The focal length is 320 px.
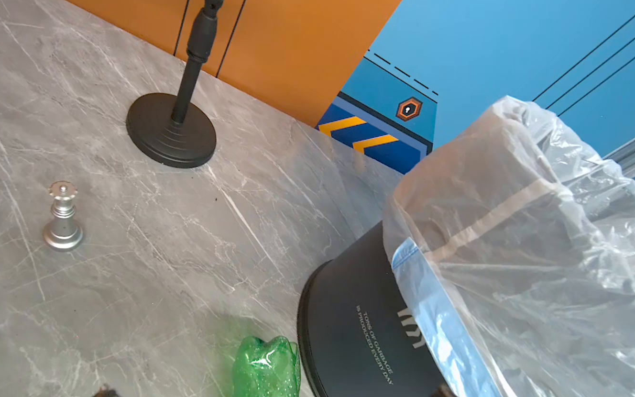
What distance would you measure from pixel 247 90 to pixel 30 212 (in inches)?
15.31

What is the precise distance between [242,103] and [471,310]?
1.511 ft

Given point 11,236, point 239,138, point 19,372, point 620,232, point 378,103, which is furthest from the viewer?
point 378,103

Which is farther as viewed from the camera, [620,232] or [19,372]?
[620,232]

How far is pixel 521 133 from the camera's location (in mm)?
221

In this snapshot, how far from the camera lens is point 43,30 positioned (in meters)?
0.389

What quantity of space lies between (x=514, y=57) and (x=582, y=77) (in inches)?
5.41

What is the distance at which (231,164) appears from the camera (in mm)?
446

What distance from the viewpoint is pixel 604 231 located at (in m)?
0.335

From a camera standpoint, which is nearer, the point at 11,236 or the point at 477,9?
the point at 11,236

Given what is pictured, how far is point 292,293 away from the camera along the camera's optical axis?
0.379m

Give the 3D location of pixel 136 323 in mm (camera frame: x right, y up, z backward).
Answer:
(-163, -104, -261)

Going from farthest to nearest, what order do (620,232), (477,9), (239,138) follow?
(477,9) > (239,138) > (620,232)

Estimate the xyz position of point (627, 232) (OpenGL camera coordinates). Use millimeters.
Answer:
(271, -31, -326)

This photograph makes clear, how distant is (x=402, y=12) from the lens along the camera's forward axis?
522mm

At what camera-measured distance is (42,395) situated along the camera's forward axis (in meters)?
0.198

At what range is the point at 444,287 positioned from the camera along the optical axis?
0.706 feet

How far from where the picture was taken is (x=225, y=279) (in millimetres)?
337

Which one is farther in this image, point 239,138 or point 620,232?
point 239,138

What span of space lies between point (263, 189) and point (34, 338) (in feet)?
0.979

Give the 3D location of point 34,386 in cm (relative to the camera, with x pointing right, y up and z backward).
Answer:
(-20.5, -12.7, -19.8)

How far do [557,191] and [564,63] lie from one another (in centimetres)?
54.6

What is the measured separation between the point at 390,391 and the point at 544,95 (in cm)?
60.5
